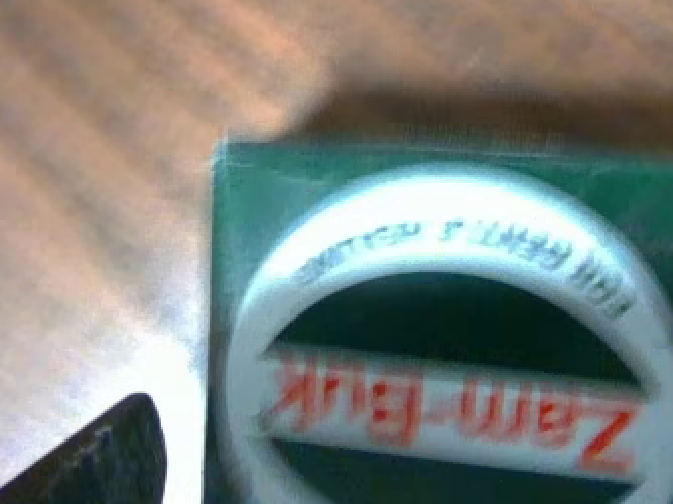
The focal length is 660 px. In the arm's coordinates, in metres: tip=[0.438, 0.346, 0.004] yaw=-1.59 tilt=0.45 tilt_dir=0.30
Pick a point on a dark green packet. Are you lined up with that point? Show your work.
Dark green packet: at (428, 384)
Where the gripper would land: (395, 432)
Offset right in the picture ≈ 0.006 m
Offset up in the picture ≈ 0.012 m
Picture right, in the arm's axes = (cos(yaw), sin(yaw)) = (cos(-1.59), sin(-1.59)) = (-0.019, -1.000)
Picture up, in the arm's axes = (-sin(yaw), cos(yaw)) = (1.000, -0.019)
Move = offset right × picture right + offset up × picture up = 0.006 × (-0.019, -1.000) + 0.012 × (1.000, -0.019) = (0.012, -0.006) m
Goal = tip + move = (0.438, 0.346) + (0.012, -0.006) = (0.450, 0.340) m
Length of the move = √(0.012² + (-0.006)²) = 0.013 m
Lined up (within 0.02 m)? 0.013 < 0.02, so yes
